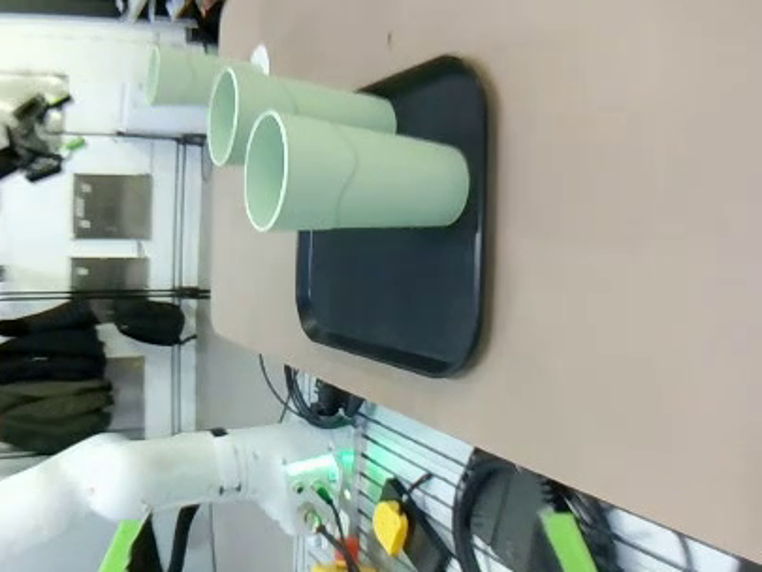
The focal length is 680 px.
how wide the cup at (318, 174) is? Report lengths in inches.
About 2.8in
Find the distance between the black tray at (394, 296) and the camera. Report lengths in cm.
About 62.4cm
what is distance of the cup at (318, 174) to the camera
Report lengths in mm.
About 449mm
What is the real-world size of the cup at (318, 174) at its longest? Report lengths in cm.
About 17.2cm
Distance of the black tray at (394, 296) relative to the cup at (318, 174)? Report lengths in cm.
About 20.1cm
